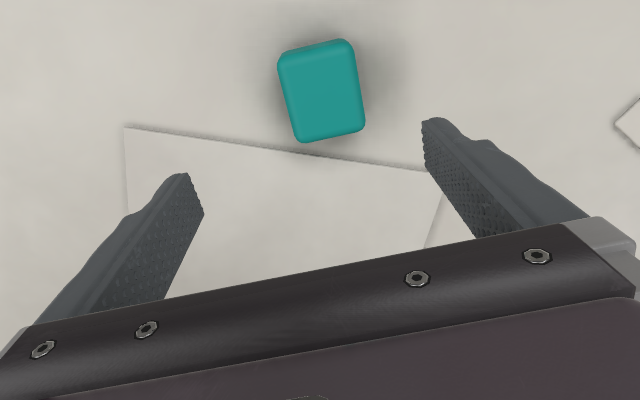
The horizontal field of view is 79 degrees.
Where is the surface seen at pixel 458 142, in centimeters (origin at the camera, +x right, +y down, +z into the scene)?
(5.1, -2.1, 14.3)

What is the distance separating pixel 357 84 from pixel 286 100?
0.051m

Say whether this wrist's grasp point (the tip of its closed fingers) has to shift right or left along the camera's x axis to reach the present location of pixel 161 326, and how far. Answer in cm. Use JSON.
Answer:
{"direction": "left", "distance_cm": 2.3}

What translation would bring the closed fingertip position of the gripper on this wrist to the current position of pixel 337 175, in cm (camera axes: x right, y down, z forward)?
(2.1, -0.7, 15.5)

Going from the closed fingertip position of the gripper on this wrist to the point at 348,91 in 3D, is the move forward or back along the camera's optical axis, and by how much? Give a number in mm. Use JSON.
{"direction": "forward", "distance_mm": 86}

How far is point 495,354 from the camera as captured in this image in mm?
51

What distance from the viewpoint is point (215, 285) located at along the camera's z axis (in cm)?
39.2

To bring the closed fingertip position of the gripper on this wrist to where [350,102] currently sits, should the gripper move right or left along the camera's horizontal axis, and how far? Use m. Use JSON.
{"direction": "right", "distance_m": 0.028}

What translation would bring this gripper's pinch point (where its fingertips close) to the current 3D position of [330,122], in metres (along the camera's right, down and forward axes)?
(0.014, -0.042, 0.096)

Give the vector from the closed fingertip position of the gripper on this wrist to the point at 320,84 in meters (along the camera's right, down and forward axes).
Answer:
(0.006, -0.066, 0.083)

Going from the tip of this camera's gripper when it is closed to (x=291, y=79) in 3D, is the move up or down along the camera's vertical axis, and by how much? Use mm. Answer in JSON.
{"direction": "up", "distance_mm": 68}

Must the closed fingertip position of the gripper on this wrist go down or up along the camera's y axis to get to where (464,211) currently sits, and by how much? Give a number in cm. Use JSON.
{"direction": "down", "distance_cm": 1.8}

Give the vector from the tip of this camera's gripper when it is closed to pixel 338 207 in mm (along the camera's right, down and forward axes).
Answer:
(23, 21, 170)

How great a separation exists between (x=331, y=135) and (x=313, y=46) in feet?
0.208

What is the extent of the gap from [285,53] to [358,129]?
7.5cm

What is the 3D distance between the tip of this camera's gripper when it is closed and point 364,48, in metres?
0.155

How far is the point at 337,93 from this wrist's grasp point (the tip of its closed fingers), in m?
0.107

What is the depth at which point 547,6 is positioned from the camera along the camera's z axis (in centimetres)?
28.6

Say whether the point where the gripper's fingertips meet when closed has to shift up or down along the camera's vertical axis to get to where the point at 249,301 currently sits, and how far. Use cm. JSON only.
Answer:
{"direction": "down", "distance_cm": 3.3}

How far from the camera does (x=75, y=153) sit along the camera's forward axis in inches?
12.90
